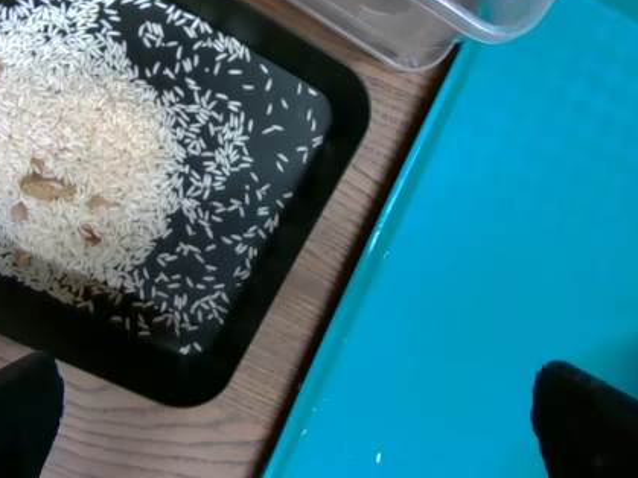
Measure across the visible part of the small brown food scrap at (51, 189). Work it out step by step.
Actual size ≈ 2.6 cm
Opposite edges: (20, 182), (72, 194)
Apparent size = √((72 - 20)² + (194 - 182)²) = 53 px
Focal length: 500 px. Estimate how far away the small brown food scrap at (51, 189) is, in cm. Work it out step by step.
Distance = focal length · actual size / apparent size = 500 · 2.6 / 53 = 24.5 cm
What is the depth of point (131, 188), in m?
0.259
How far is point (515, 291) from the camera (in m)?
0.299
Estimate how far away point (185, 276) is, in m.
0.270
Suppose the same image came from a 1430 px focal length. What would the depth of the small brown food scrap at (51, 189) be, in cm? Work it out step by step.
Distance = focal length · actual size / apparent size = 1430 · 2.6 / 53 = 70.2 cm
